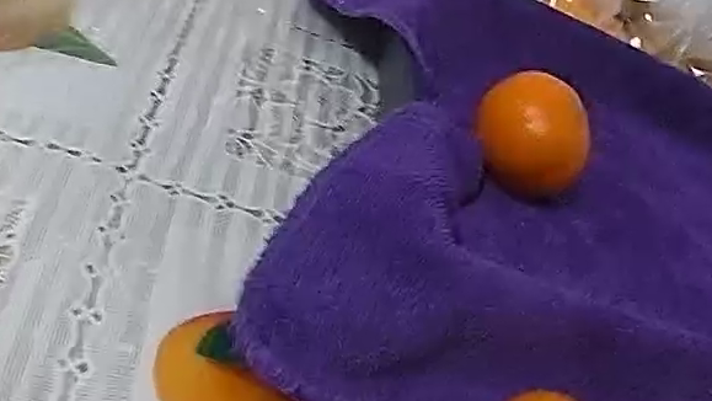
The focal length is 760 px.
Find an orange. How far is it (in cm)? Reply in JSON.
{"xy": [530, 127], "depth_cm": 24.5}
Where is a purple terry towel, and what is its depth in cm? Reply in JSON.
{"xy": [680, 293], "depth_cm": 26.8}
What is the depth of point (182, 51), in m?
0.25
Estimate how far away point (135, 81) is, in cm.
22.9
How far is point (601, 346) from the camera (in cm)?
18.1
